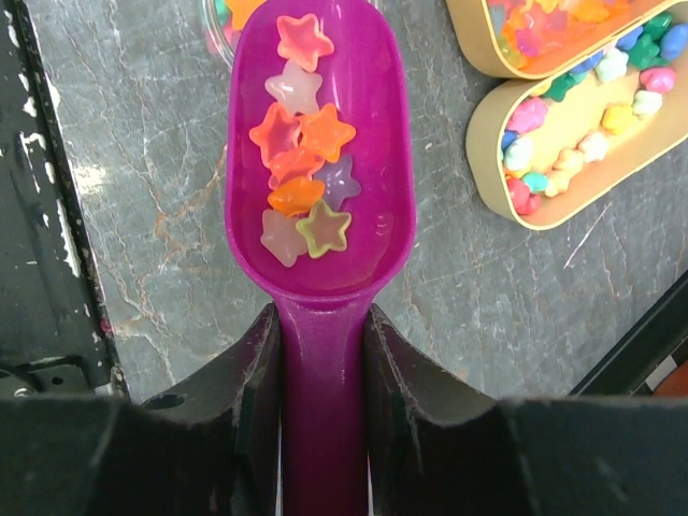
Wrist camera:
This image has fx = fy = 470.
1. What's the distance from my viewpoint to the surface at [133, 306]? I need it in m. Number only.
0.287
2. Which is closer: the surface at [159, 178], the surface at [424, 314]?
surface at [159, 178]
3. What's the distance to the surface at [140, 392] from the camera position? I need it in m. Number only.
0.309
4. Identify the one closer to the camera: the surface at [47, 169] or the surface at [635, 372].
surface at [47, 169]
5. I want to know how far the surface at [513, 100] is from the camera. I need it in m. Number only.
0.291
